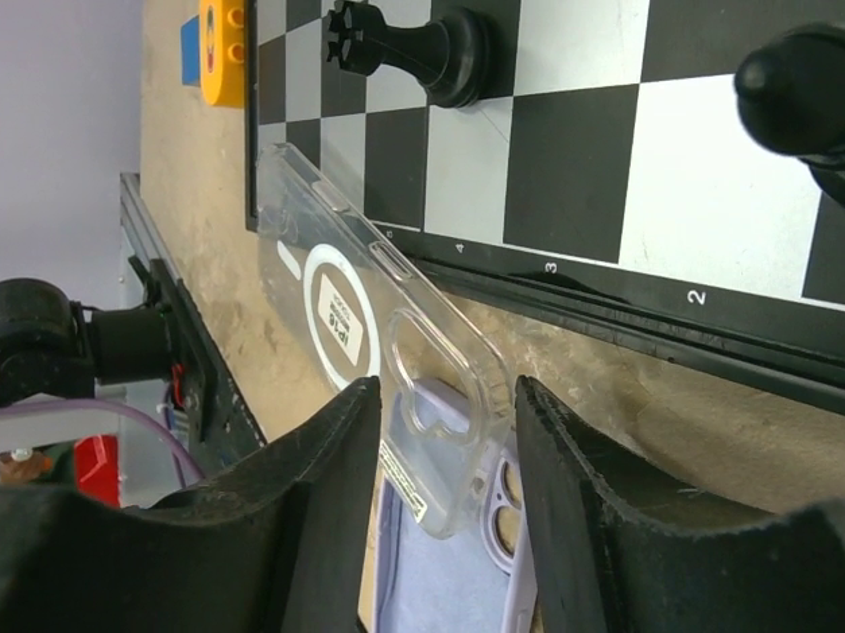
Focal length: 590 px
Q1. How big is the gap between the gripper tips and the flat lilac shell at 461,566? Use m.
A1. Approx. 0.082 m

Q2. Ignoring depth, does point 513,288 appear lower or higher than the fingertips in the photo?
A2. Higher

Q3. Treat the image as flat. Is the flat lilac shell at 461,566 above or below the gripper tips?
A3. Below

